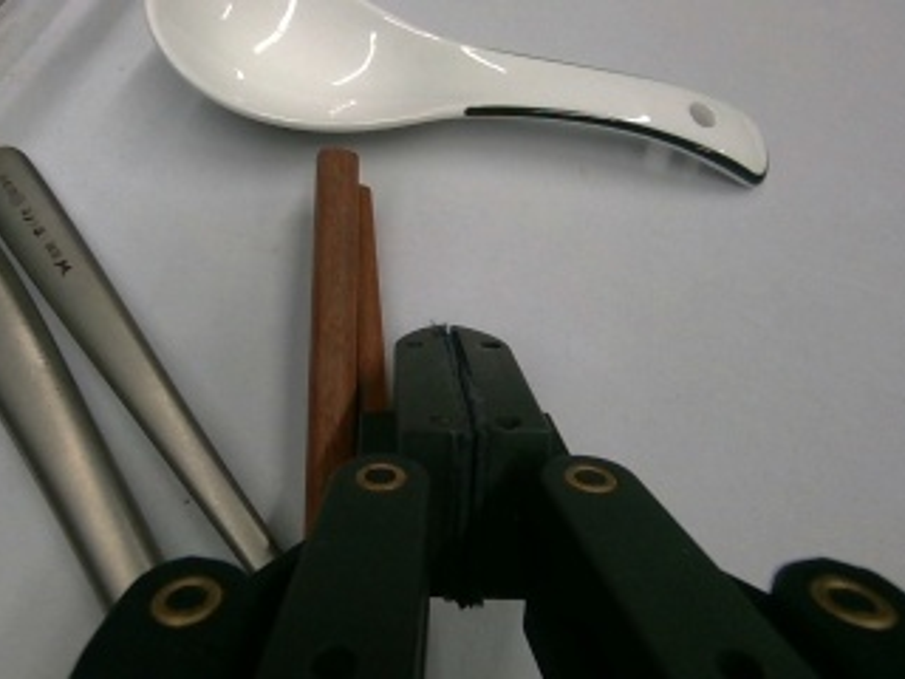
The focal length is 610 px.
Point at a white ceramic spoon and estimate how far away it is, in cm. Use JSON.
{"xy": [312, 63], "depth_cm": 12.9}
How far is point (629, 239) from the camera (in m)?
0.129
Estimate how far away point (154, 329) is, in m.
0.117
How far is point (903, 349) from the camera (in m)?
0.122
